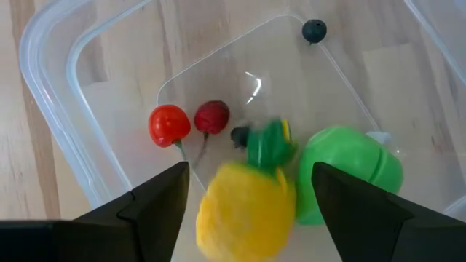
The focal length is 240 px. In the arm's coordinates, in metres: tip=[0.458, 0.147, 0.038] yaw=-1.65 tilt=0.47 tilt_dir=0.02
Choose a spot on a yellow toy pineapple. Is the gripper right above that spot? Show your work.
Yellow toy pineapple: pixel (246, 211)
Spot straight below the gripper: (255, 173)
Gap right in the image ≈ -0.005 m
Gap up in the image ≈ -0.017 m
Image right, in the arm's axes = (cos(yaw), sin(yaw)) = (cos(-1.65), sin(-1.65)) = (-0.079, -0.997)
Image up, in the arm's axes = (-sin(yaw), cos(yaw)) = (0.997, -0.079)
Move = gap right × image right + gap up × image up = -0.005 × (-0.079, -0.997) + (-0.017) × (0.997, -0.079) = (-0.017, 0.006) m
Target = tip + move = (0.458, 0.147) + (-0.017, 0.006) = (0.441, 0.153) m
Length of the move = √((-0.017)² + 0.006²) = 0.018 m
Lined up (within 0.02 m)? 0.018 < 0.02, so yes
